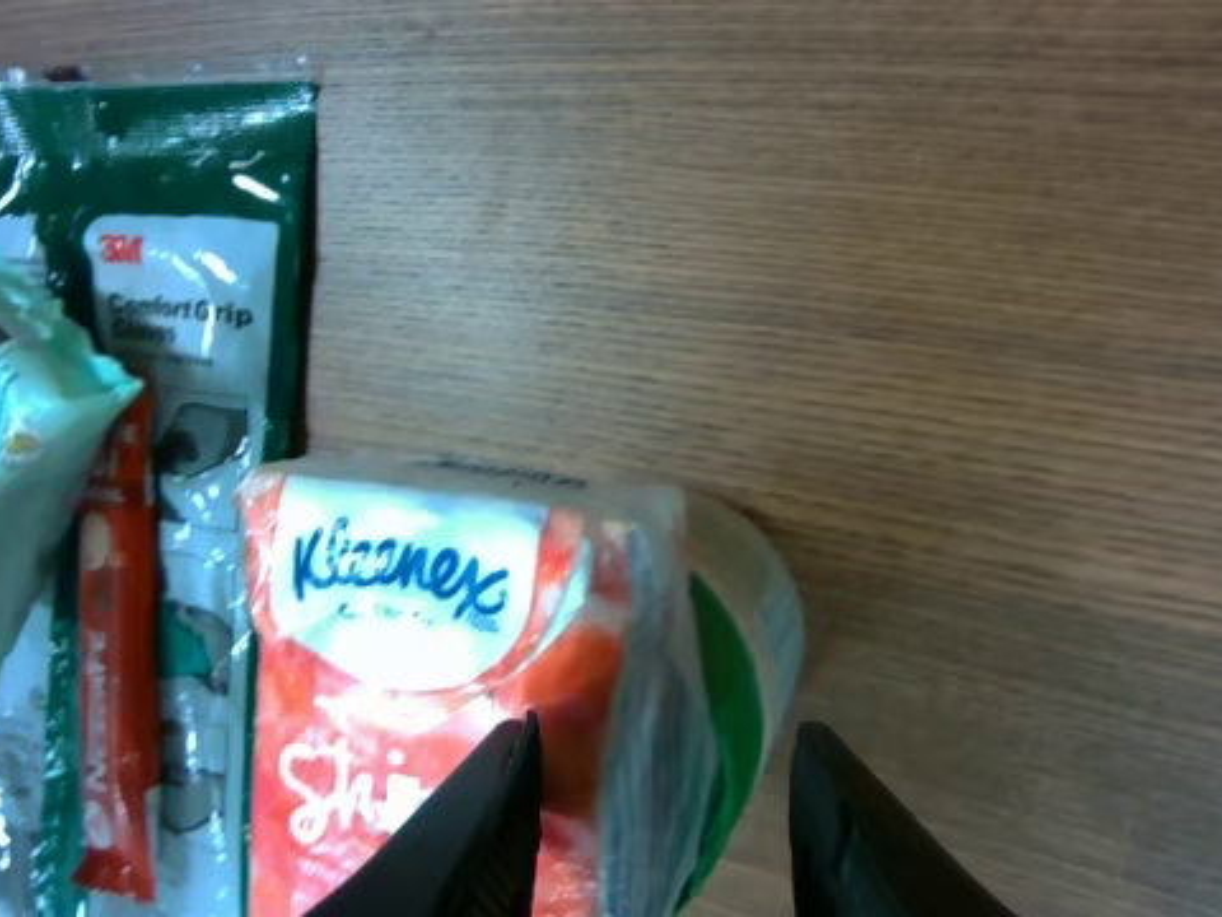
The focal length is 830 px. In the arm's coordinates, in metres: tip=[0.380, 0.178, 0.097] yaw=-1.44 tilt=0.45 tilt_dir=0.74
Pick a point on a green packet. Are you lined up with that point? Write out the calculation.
Green packet: at (131, 187)
Going straight down, the gripper lands at: (690, 717)
Error right in the image ≈ -0.192 m
Error up in the image ≈ 0.102 m
Image right, in the arm's axes = (cos(yaw), sin(yaw)) = (cos(-1.44), sin(-1.44)) = (0.130, -0.991)
Image up, in the arm's axes = (-sin(yaw), cos(yaw)) = (0.991, 0.130)
Move = error right × image right + error up × image up = -0.192 × (0.130, -0.991) + 0.102 × (0.991, 0.130) = (0.076, 0.204) m
Goal = tip + move = (0.380, 0.178) + (0.076, 0.204) = (0.456, 0.382) m
Length of the move = √(0.076² + 0.204²) = 0.218 m
Lined up (within 0.02 m)? 0.218 ≥ 0.02, so no
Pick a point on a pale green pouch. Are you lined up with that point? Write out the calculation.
Pale green pouch: at (6, 396)
Going straight down, the gripper lands at: (690, 717)
Error right in the image ≈ -0.184 m
Error up in the image ≈ 0.041 m
Image right, in the arm's axes = (cos(yaw), sin(yaw)) = (cos(-1.44), sin(-1.44)) = (0.130, -0.991)
Image up, in the arm's axes = (-sin(yaw), cos(yaw)) = (0.991, 0.130)
Move = error right × image right + error up × image up = -0.184 × (0.130, -0.991) + 0.041 × (0.991, 0.130) = (0.017, 0.188) m
Goal = tip + move = (0.380, 0.178) + (0.017, 0.188) = (0.397, 0.366) m
Length of the move = √(0.017² + 0.188²) = 0.189 m
Lined up (within 0.02 m)? 0.189 ≥ 0.02, so no
